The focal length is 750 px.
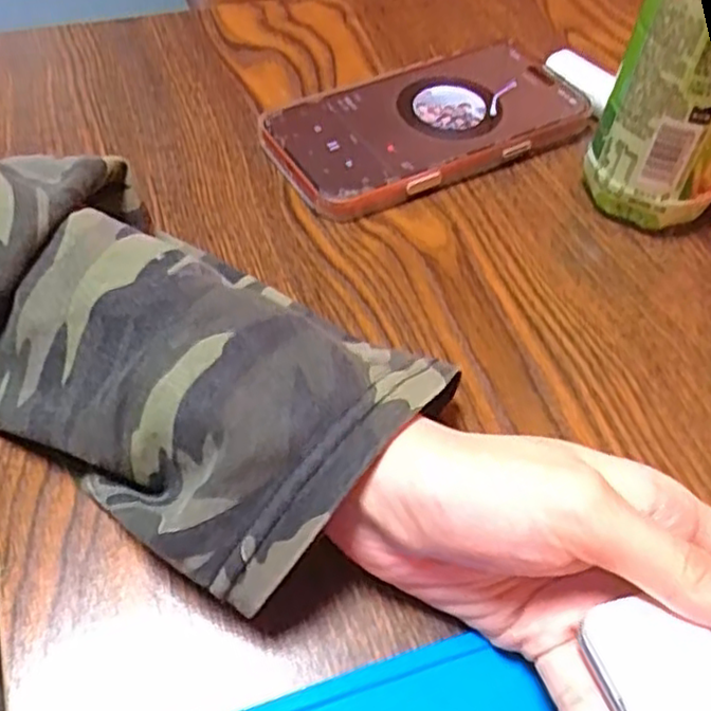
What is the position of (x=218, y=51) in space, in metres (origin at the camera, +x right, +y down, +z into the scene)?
(-0.079, -0.175, 0.430)

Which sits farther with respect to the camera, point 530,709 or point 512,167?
point 512,167

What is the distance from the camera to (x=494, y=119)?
382 mm

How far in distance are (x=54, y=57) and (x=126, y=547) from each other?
0.940 ft

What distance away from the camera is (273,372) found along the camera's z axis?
215mm

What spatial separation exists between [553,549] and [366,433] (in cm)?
5.7

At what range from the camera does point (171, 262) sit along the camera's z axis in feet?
0.813

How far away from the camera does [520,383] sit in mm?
296

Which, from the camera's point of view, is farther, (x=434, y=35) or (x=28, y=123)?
(x=434, y=35)

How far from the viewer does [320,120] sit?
0.375 m

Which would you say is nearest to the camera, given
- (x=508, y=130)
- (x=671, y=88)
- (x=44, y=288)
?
(x=44, y=288)

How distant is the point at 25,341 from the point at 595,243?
0.813ft

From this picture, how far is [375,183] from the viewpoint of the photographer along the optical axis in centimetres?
34.7

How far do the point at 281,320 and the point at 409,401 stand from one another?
4.8 centimetres

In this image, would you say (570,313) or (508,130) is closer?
(570,313)

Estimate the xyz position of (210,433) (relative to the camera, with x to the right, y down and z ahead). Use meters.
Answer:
(-0.040, 0.022, 0.207)

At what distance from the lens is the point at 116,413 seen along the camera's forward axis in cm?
22.3

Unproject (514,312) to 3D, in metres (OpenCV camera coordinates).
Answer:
(0.067, -0.018, 0.316)

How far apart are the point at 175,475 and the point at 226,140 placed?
20.4 centimetres

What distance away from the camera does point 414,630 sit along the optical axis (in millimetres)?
232

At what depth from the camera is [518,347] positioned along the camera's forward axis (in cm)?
30.6

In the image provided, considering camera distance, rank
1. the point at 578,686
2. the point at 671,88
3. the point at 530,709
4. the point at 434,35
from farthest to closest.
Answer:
the point at 434,35, the point at 671,88, the point at 530,709, the point at 578,686

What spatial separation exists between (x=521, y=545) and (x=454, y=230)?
0.190 meters
